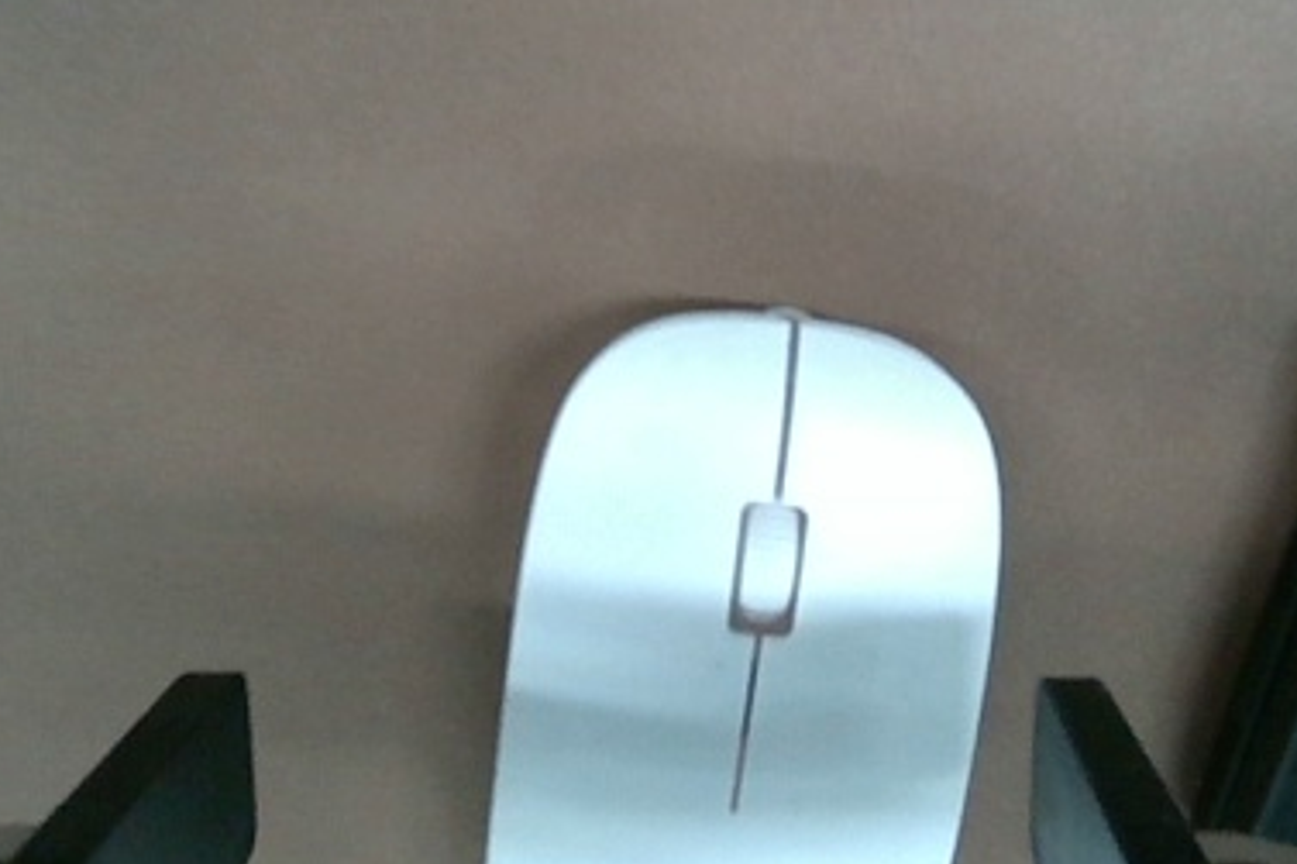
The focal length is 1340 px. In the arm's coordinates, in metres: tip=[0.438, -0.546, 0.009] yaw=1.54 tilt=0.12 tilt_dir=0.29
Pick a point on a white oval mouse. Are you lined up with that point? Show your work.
White oval mouse: pixel (758, 583)
Spot straight below the gripper: (642, 756)
Offset right in the image: about 0.014 m
Offset up in the image: about 0.027 m
Image right, in the arm's axes = (cos(yaw), sin(yaw)) = (cos(1.54), sin(1.54)) = (0.031, 1.000)
Image up, in the arm's axes = (-sin(yaw), cos(yaw)) = (-1.000, 0.031)
Move = offset right * image right + offset up * image up = 0.014 * (0.031, 1.000) + 0.027 * (-1.000, 0.031) = (-0.027, 0.015) m
New position = tip + move = (0.438, -0.546) + (-0.027, 0.015) = (0.411, -0.531) m
Length of the move = sqrt((-0.027)^2 + 0.015^2) = 0.031 m
Lined up (within 0.02 m)? 0.031 >= 0.02, so no
